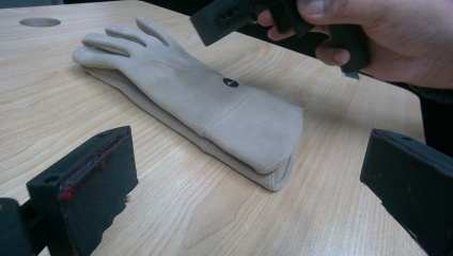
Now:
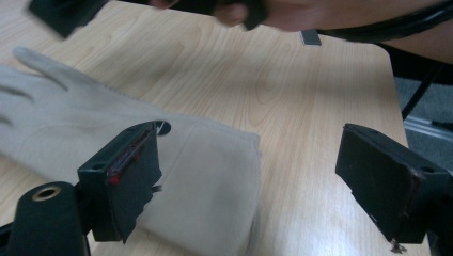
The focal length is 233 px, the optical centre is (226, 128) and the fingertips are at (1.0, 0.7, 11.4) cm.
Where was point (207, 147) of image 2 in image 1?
[263, 104]
